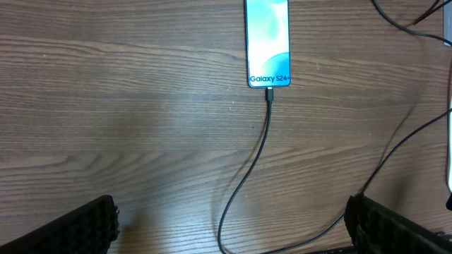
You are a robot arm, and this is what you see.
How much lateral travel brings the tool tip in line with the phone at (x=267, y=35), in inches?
Probably 2.6 in to the right.
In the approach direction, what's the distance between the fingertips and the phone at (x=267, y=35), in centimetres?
Roughly 33.3 cm.
